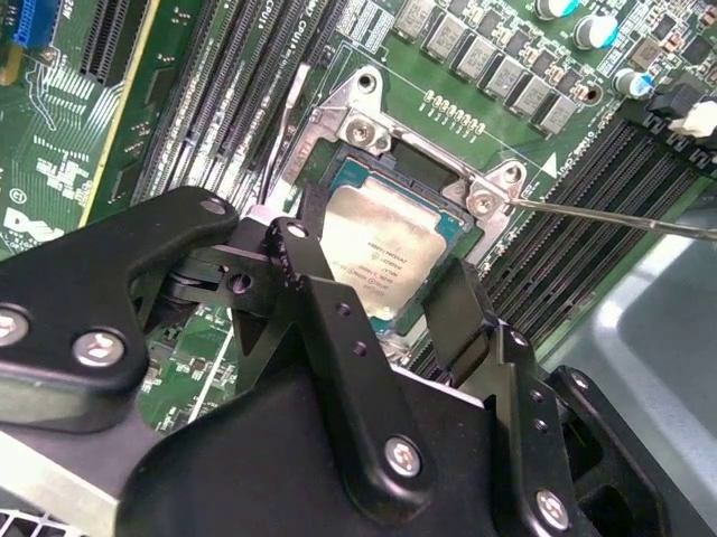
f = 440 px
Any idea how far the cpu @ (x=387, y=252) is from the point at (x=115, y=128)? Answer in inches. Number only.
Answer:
3.4
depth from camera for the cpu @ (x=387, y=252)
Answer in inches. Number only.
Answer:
6.0
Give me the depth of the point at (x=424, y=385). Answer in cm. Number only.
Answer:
8.8
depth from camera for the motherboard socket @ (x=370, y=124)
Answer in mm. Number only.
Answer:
136
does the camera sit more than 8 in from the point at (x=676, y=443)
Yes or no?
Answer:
No.
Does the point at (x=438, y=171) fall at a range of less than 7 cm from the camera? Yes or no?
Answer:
No.
